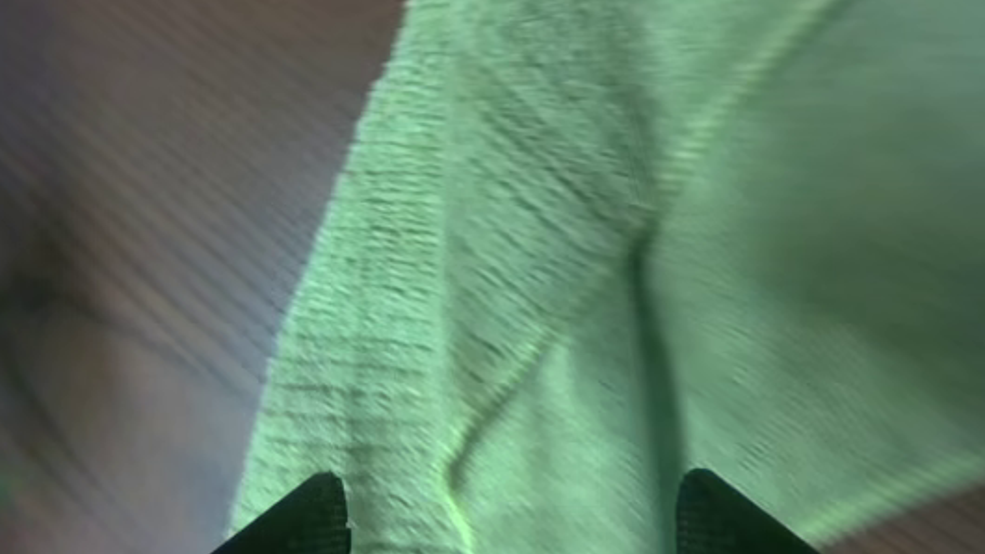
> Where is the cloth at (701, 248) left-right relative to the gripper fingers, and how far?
Right by 1.8in.
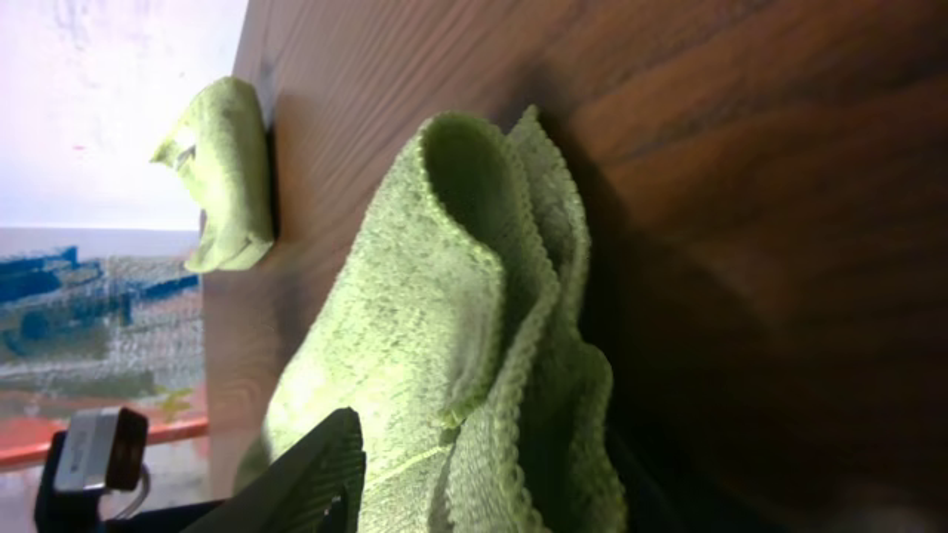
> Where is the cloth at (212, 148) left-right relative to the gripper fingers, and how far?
Left by 7.4in.
